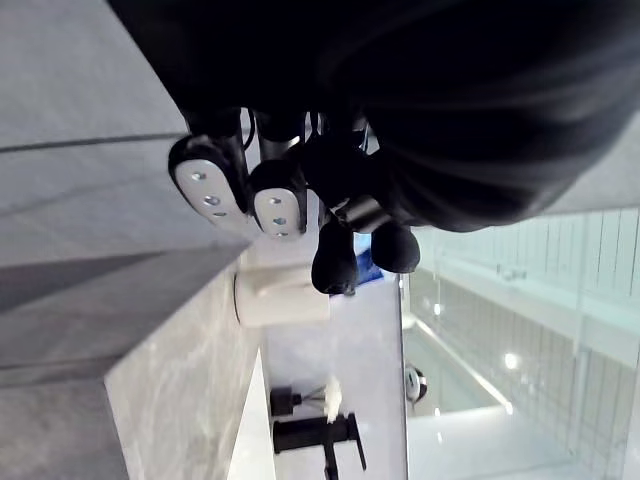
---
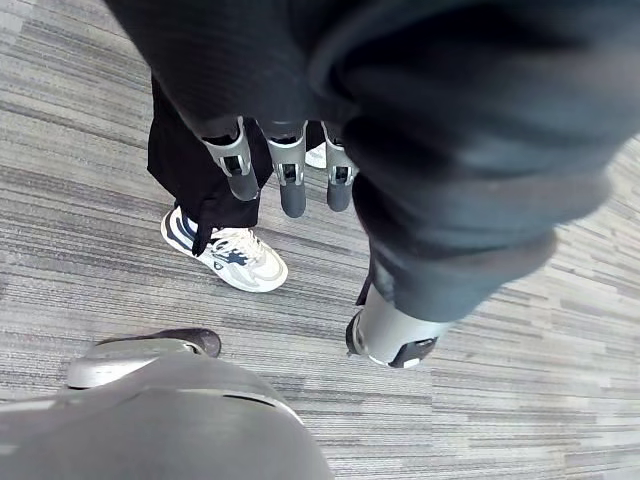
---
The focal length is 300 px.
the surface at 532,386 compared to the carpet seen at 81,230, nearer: carpet seen at 81,230
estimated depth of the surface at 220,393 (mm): 165
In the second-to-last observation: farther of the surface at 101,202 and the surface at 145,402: surface at 101,202
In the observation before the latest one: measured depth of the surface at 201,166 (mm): 88
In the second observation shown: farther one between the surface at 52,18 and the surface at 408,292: surface at 52,18
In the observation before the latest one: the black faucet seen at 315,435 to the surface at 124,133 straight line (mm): 645
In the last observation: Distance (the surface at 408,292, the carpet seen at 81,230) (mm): 628
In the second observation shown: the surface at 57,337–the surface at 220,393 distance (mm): 496
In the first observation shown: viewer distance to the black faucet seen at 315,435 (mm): 587
